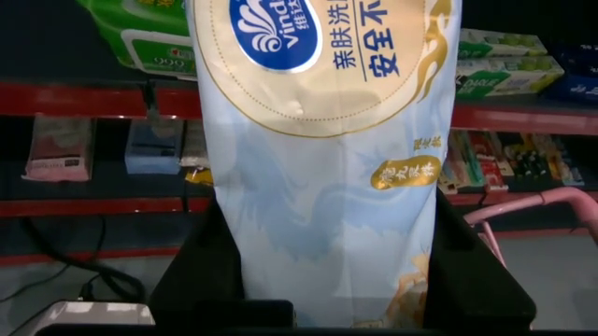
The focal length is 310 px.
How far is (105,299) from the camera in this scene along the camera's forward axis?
104.8 cm

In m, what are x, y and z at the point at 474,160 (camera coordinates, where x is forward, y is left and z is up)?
(0.933, -0.547, 0.031)

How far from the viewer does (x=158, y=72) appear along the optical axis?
361 mm

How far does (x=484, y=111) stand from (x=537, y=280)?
4.365ft

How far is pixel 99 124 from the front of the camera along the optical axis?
2.530 feet

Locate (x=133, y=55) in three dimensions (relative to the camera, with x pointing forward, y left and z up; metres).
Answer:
(0.336, 0.178, 0.126)

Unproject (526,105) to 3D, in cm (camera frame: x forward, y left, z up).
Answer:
(49.4, -37.6, 10.6)

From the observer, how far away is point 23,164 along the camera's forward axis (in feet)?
2.31

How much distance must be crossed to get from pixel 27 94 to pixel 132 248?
2.703 ft

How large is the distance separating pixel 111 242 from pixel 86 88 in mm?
855

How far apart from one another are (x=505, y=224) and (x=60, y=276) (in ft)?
5.47

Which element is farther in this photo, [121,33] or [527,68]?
[527,68]

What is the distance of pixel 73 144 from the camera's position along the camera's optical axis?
70.8cm

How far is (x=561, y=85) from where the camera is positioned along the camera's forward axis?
48.8 cm

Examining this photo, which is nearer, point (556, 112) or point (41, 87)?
point (41, 87)

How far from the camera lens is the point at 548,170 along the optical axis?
0.99 meters

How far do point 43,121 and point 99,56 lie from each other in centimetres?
49.6

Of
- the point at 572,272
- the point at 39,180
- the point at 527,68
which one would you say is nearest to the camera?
the point at 527,68

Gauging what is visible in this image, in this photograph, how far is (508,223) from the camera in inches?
48.84

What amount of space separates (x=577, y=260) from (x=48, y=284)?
2.20 m

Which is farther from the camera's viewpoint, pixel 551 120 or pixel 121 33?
pixel 551 120

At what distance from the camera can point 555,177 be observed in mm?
991

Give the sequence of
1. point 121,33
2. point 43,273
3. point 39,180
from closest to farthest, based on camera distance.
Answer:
point 121,33
point 39,180
point 43,273
